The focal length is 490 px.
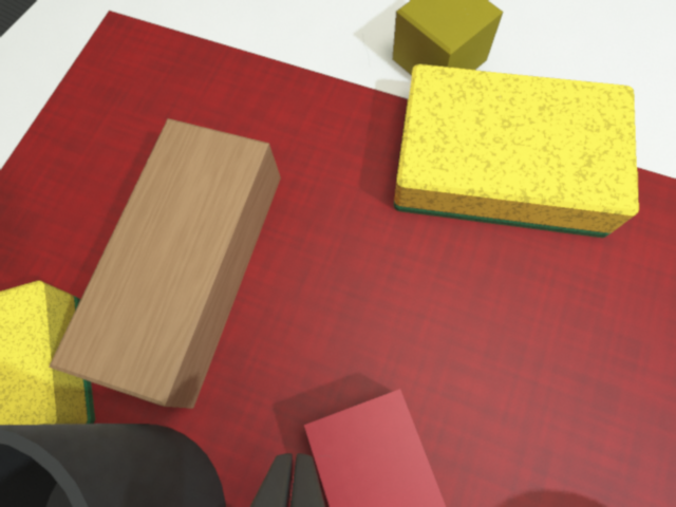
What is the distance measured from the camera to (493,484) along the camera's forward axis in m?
0.206

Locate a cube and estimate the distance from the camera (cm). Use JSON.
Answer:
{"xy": [445, 33], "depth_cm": 23.7}

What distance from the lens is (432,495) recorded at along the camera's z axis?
0.593 feet

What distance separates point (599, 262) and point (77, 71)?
12.07 inches

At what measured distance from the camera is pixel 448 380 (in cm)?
22.0

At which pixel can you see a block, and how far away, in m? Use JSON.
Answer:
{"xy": [373, 456], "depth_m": 0.186}

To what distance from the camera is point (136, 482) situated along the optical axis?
0.143 m

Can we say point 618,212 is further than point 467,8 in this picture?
No

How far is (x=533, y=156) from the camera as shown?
221 mm

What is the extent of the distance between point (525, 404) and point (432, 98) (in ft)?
0.482

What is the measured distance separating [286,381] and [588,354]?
13.8 cm

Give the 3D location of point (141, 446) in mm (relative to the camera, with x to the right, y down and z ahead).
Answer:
(-68, 66, 167)

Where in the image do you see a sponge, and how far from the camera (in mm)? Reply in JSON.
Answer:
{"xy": [519, 151], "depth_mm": 222}

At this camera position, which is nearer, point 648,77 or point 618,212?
point 618,212

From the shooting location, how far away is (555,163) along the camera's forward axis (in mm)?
219

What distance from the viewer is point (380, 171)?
25.6cm

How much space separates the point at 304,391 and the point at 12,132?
8.74 inches

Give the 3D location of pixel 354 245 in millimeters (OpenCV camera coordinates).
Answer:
(8, -4, 244)

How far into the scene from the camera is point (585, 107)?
22.8 centimetres
